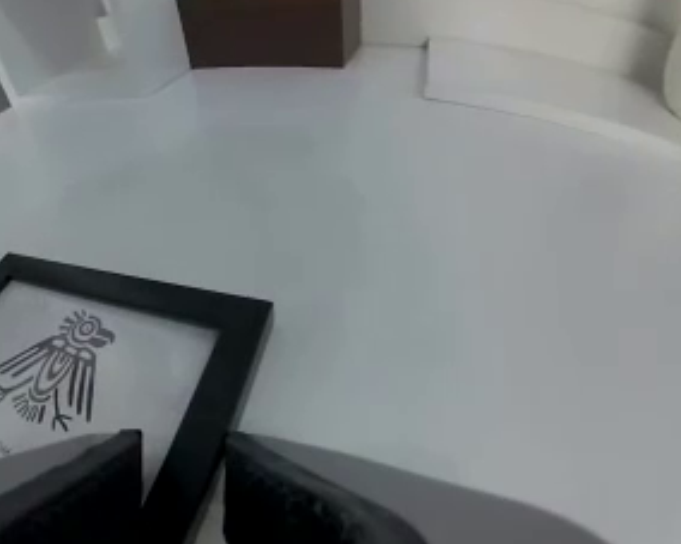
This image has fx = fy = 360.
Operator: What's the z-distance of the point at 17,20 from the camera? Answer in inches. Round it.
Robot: 13in
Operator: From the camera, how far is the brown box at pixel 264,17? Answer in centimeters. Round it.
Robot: 35cm
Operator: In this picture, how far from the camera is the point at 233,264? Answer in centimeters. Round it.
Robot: 17cm
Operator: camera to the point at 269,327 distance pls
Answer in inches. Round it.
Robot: 6in
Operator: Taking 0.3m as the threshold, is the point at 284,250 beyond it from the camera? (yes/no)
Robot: no
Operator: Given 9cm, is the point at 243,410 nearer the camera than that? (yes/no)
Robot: no
